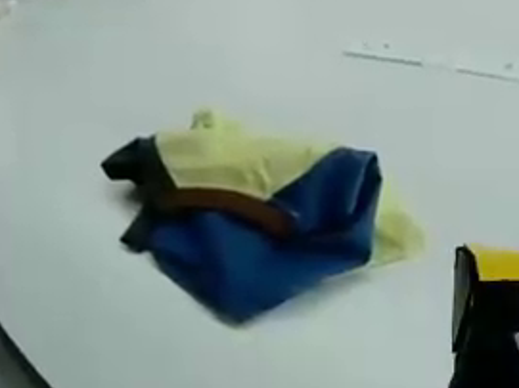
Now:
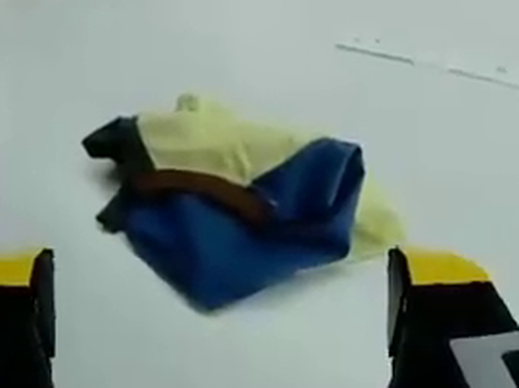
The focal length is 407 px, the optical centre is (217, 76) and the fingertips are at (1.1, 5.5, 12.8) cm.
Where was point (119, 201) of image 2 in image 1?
[142, 221]
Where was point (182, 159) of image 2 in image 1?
[202, 176]
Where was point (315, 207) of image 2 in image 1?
[336, 216]
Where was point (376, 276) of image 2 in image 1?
[397, 279]
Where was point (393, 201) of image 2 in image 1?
[405, 204]
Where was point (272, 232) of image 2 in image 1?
[295, 242]
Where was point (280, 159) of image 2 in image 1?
[299, 172]
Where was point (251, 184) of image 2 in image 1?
[272, 197]
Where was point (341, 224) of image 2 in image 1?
[361, 231]
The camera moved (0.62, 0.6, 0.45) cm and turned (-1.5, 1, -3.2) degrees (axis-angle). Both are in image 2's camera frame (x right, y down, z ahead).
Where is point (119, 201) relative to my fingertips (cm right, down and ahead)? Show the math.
Match in image 1: (142, 221)
Lens distortion: small
Corrected for the turn = (142, 221) rotated by (1.5, -1, 3.2) degrees = (128, 205)
Parallax in x = 128 − 119 = 9 px, too small to triangulate
Depth by eye ≈ 36.7 cm
Right of the camera ≈ -9.3 cm
Down from the camera ≈ 11.9 cm
From the fingertips = (right, down, depth) − fingertips = (-9.3, 11.9, 36.7) − (1.1, 5.5, 12.8) = (-10.4, 6.4, 23.9) cm
Between the fingers? no
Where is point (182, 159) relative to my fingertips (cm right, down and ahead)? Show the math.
Match in image 1: (202, 176)
Lens distortion: small
Corrected for the turn = (202, 176) rotated by (1.5, -1, 3.2) degrees = (190, 164)
Parallax in x = 190 − 182 = 8 px, too small to triangulate
Depth by eye ≈ 34.4 cm
Right of the camera = (x − centre x) × depth ÷ focal length = (182 − 217) × 34.4 ÷ 407 = -3.0 cm
Down from the camera = (y − centre y) × depth ÷ focal length = (159 − 76) × 34.4 ÷ 407 = 7.0 cm
From the fingertips = (right, down, depth) − fingertips = (-3.0, 7.0, 34.4) − (1.1, 5.5, 12.8) = (-4.1, 1.5, 21.6) cm
Between the fingers? no
